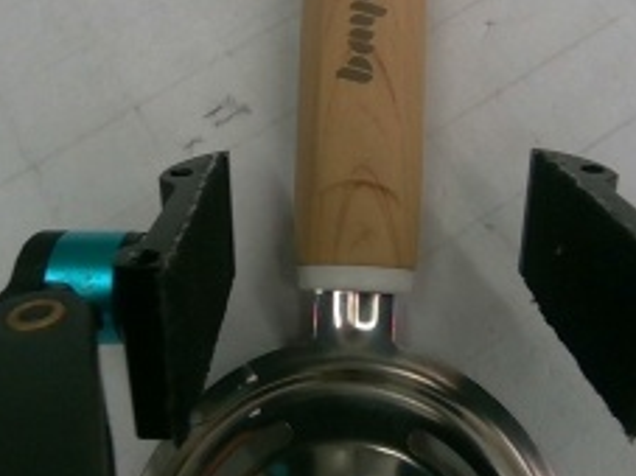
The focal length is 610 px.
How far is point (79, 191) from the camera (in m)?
0.125
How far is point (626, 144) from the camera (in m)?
0.120
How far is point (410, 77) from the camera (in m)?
0.108
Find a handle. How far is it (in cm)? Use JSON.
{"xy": [360, 155], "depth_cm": 10.3}
